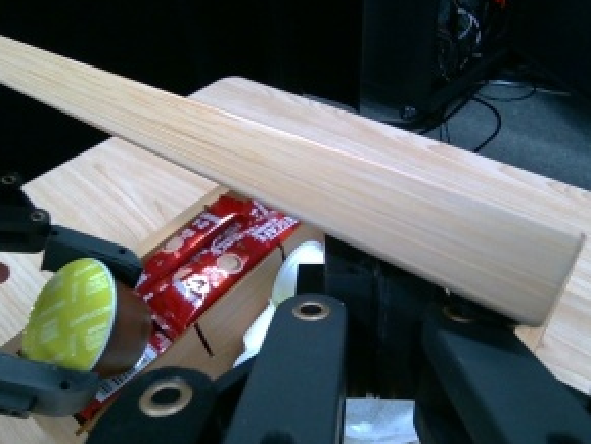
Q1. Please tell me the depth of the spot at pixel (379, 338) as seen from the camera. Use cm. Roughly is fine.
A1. The camera is 8 centimetres from the spot at pixel (379, 338).

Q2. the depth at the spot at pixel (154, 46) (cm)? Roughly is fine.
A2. 114 centimetres or so.

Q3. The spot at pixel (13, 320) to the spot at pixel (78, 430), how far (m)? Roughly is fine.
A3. Roughly 0.20 metres in a straight line.

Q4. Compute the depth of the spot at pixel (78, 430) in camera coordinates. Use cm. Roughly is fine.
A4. I'd estimate 21 centimetres.

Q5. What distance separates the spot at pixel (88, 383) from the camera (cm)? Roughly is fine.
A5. 16 centimetres, roughly.

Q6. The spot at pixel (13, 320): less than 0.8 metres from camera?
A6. Yep

